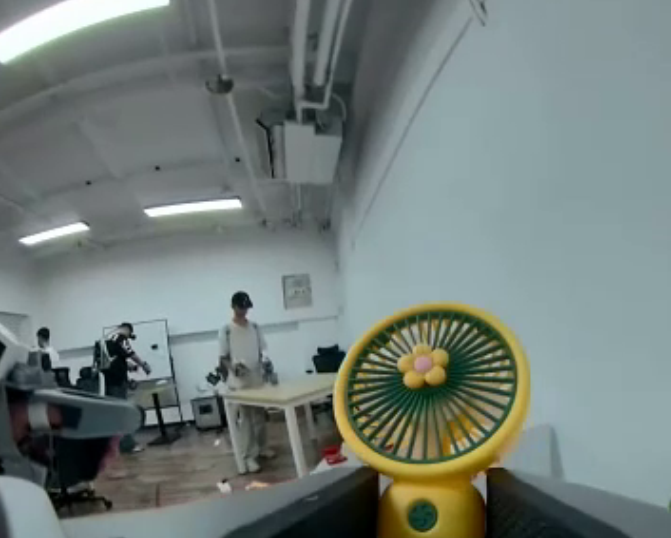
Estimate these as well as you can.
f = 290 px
Work out how far point 179,274 is from the camera's viewpoint. Answer: 5.06m
What distance is point 345,293 from the camera at? Answer: 4.43m
How far into the scene is point 544,430, counting from the camera? Answer: 0.49m
What's the distance to point 386,246 from the camera position? Answer: 2.02m
